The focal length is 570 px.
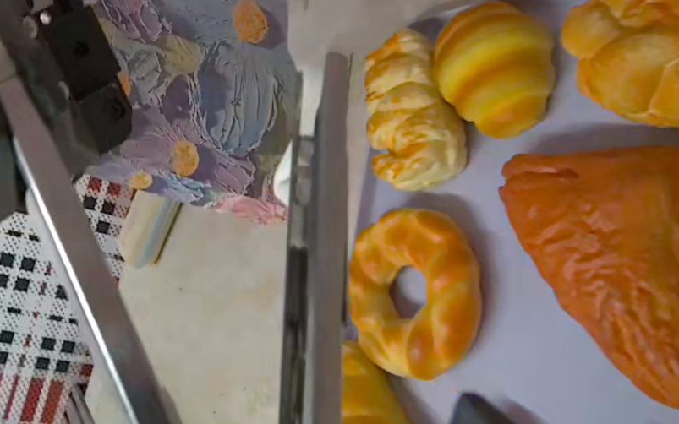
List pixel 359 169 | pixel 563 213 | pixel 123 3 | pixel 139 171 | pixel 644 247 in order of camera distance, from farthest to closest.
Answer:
1. pixel 359 169
2. pixel 139 171
3. pixel 123 3
4. pixel 563 213
5. pixel 644 247

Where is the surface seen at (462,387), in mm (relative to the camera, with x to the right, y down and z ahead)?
(66, 96, 407)

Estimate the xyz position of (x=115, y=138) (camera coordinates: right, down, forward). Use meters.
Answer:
(-0.077, -0.023, 0.187)

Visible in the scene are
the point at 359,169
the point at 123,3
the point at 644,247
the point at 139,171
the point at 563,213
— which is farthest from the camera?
the point at 359,169

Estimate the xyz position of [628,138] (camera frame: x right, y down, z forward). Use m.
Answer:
(0.145, -0.041, 0.362)

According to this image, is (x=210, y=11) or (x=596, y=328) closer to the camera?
(x=596, y=328)

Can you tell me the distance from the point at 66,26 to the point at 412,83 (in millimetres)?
289

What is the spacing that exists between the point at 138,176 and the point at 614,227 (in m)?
0.307

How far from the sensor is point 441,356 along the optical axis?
397 millimetres

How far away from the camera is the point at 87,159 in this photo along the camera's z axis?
0.163m

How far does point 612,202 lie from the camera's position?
0.316 m

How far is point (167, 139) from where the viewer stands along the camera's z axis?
41.4cm

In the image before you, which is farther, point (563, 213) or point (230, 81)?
point (230, 81)

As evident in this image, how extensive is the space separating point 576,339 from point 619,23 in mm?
156

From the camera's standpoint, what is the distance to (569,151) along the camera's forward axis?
0.384 meters

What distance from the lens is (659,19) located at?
316 millimetres

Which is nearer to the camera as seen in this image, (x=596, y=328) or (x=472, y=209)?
(x=596, y=328)

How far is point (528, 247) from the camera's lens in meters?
0.353

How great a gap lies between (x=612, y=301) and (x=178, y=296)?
1.628ft

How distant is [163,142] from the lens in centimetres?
41.2

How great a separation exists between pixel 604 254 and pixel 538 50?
0.422ft

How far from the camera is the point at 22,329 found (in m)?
0.823

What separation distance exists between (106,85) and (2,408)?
2.792 ft
